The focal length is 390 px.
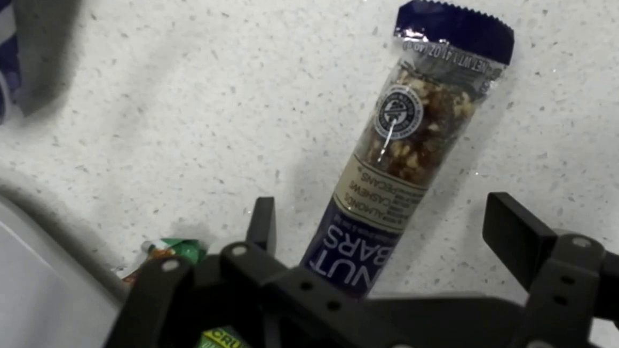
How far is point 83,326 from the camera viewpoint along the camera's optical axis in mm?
219

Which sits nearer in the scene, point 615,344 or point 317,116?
point 317,116

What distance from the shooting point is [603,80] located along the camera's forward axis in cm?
15.4

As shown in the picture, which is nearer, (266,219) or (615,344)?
(266,219)

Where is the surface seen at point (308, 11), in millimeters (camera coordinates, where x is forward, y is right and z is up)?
(151, -1, 63)

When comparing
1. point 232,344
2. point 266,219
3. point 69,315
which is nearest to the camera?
point 266,219

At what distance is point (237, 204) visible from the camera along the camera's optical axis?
0.18m

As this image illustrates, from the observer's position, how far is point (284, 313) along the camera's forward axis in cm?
9.0

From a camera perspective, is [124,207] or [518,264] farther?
[124,207]

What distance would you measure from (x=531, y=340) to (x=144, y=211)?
0.17 m

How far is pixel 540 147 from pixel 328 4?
0.350 feet

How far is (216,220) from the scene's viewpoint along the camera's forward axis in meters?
0.19

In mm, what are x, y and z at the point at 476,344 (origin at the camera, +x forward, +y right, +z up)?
(80, 34, -35)

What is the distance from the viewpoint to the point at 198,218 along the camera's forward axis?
19.0 centimetres

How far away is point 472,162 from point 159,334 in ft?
0.46

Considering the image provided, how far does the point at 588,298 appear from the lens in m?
0.08

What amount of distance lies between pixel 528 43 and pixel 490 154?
46 millimetres

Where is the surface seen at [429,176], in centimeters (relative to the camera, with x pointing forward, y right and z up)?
(15.7, 4.8, -0.1)

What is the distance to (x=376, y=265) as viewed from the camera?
0.566 feet

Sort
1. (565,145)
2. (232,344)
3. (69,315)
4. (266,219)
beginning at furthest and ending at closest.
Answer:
1. (69,315)
2. (232,344)
3. (565,145)
4. (266,219)

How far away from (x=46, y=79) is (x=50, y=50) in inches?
0.52

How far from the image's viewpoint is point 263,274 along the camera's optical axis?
0.10 m

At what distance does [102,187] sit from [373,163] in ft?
0.42
